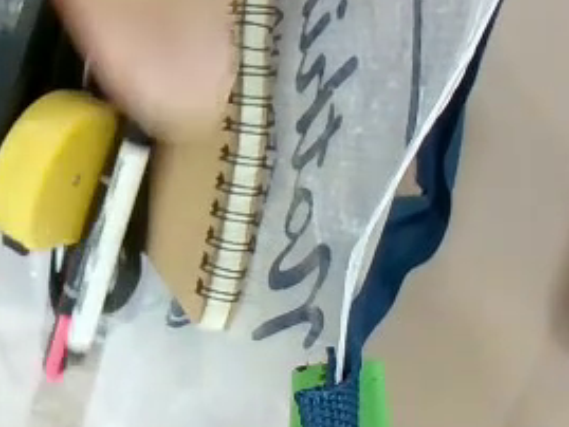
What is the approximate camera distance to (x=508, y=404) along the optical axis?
0.337 meters

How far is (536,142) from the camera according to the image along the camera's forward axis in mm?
326

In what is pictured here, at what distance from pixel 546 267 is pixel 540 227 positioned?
0.059 feet

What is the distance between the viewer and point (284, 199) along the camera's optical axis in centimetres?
16.6

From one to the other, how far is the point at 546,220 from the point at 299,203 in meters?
0.203

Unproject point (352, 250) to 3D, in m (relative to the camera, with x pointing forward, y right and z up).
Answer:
(0.141, 0.013, -0.007)

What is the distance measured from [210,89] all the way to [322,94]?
1.39 inches

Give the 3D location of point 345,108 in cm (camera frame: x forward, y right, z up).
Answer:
(14.5, 1.2, 2.0)

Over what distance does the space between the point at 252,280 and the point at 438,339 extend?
18.0 centimetres

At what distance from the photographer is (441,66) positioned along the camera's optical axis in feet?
0.408

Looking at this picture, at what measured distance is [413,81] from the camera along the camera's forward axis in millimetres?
129

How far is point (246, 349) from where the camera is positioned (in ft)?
0.598

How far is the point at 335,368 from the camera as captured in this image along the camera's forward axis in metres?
0.124

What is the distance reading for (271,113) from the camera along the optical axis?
0.170 meters

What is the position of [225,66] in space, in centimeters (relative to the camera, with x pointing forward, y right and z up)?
(17.4, -1.3, 3.4)

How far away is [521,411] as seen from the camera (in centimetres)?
33.7
